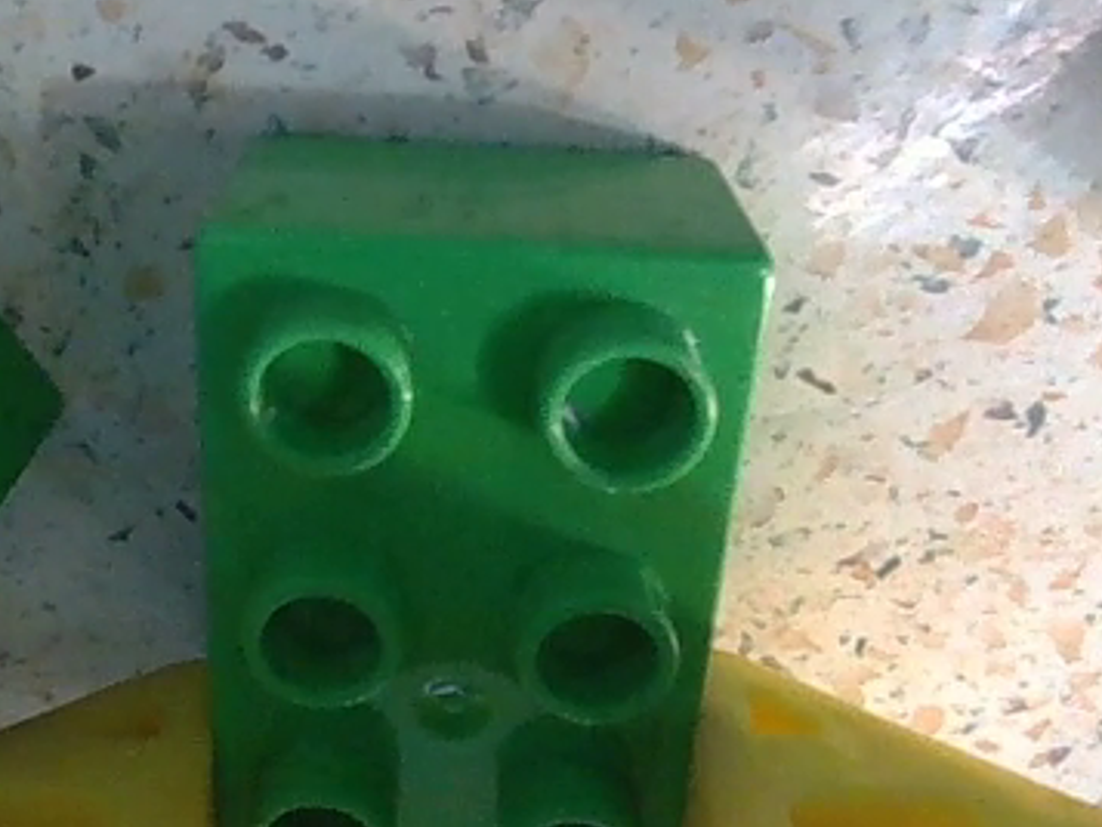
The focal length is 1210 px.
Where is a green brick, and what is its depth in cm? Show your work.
Pixel: (480, 353)
Edges: (211, 584), (717, 584)
Span in the image = 717 - 211 = 506 px
Physical span: about 3.0 cm
Depth = focal length * physical span / span in the image = 1210 * 3.0 / 506 = 7.2 cm
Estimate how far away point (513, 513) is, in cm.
6.9
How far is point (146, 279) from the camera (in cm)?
8.7
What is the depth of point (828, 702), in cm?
8.0
